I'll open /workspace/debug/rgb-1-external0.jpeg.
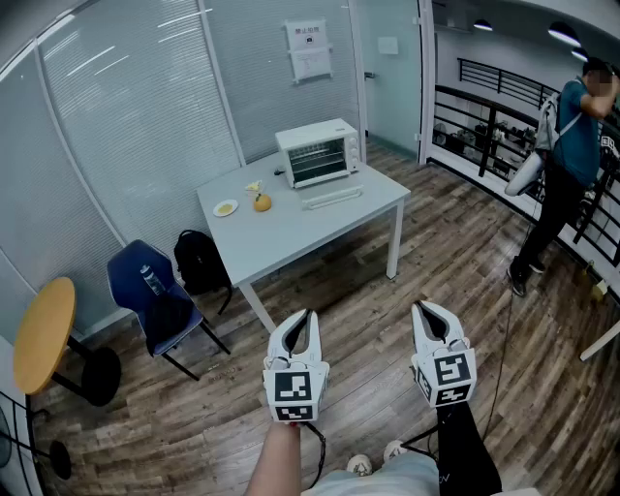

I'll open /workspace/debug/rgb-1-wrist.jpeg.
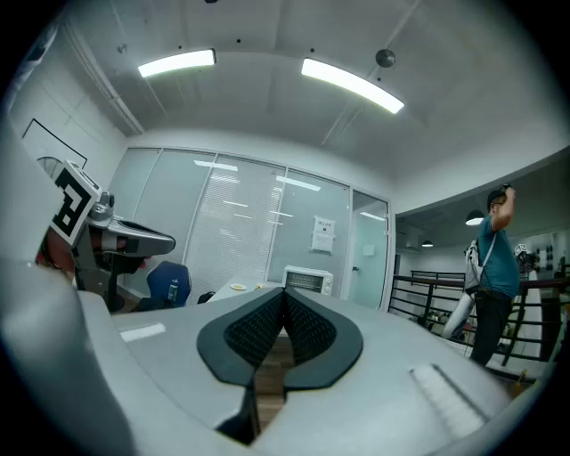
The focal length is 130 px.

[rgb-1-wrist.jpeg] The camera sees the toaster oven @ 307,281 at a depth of 3.7 ft.
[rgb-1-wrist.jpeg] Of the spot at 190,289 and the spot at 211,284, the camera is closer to the spot at 190,289.
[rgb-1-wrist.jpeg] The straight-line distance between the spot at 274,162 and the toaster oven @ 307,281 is 5.3 ft.
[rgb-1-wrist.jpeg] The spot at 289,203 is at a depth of 5.9 ft.
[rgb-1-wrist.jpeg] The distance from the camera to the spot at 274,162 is 6.1 ft.
